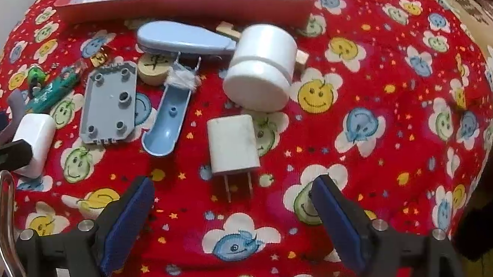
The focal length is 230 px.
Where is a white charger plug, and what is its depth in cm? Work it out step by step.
Pixel: (233, 146)
Edge pixels: (211, 161), (257, 155)
Span in pixels = √((257 − 211)² + (161 − 155)²) = 46 px
Actual span ≈ 2.4 cm
Distance = focal length × actual span / span in pixels = 230 × 2.4 / 46 = 12.0 cm
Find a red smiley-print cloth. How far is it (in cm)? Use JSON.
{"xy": [365, 126], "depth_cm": 13.8}
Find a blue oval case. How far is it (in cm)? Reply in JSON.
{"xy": [180, 41], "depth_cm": 15.7}
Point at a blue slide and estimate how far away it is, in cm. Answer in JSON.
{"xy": [167, 126], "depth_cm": 14.0}
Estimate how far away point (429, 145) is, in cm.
12.3
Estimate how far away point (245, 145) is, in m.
0.118
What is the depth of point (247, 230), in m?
0.117
